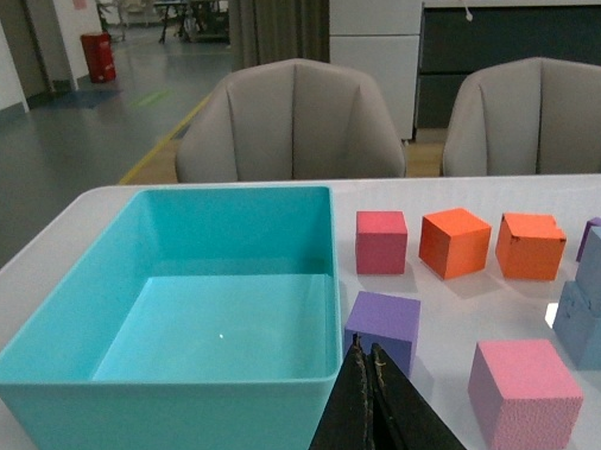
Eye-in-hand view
Input: As seen in the photo, which lies farther from the camera: the purple cube at pixel [383, 327] or the spot at pixel [508, 425]?
Output: The purple cube at pixel [383, 327]
Input: what is distance of the spot at pixel [360, 128] to the camera
Output: 99.4 cm
Input: Determine the distance from the purple cube at pixel [383, 327] to the spot at pixel [438, 292].
Output: 17.7 cm
Input: How far apart, point to point, are the spot at pixel [360, 128] and the spot at pixel [181, 249]?
Output: 52.2 cm
Input: How far back is the spot at pixel [181, 249] relative to the spot at pixel [412, 346], as seen by the camera?
Output: 22.5 cm
Input: How far does the spot at pixel [460, 315] lie from the point of view of this shot?
Output: 51.2 cm
Input: How far is the spot at pixel [438, 292] from me, looking through this camera?
Output: 55.0 cm
